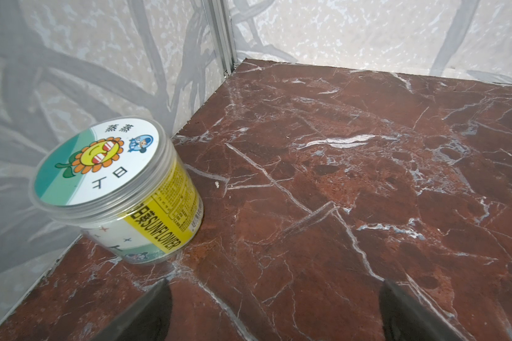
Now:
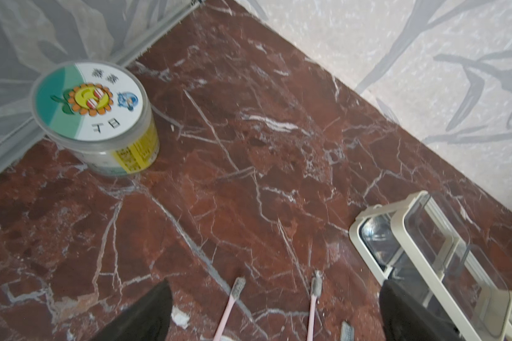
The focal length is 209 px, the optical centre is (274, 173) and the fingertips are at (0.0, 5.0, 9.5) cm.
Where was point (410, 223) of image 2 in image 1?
out of view
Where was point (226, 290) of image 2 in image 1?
out of view
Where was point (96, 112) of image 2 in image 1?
[101, 166]
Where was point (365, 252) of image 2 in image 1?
out of view
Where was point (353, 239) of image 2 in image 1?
out of view
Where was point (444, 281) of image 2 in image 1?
out of view
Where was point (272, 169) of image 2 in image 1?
[361, 197]
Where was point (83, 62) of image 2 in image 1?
[100, 124]
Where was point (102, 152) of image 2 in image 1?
[111, 219]
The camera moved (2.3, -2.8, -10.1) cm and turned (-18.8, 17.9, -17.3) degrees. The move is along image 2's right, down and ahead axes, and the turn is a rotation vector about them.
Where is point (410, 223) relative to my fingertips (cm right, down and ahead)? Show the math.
In image 1: out of view, so can't triangulate
Depth ≈ 26.1 cm
Right of the camera ≈ 17.0 cm
Down from the camera ≈ 5.8 cm
From the fingertips = (right, down, depth) - fingertips = (17.0, 5.8, 26.1) - (0.0, 5.0, 9.5) = (17.0, 0.8, 16.6) cm
Between the fingers? no
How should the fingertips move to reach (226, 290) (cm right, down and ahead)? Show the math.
In image 1: out of view, so can't triangulate
Depth ≈ 25.1 cm
Right of the camera ≈ -5.8 cm
Down from the camera ≈ 13.2 cm
From the fingertips = (right, down, depth) - fingertips = (-5.8, 13.2, 25.1) - (0.0, 5.0, 9.5) = (-5.8, 8.2, 15.6) cm
Between the fingers? no
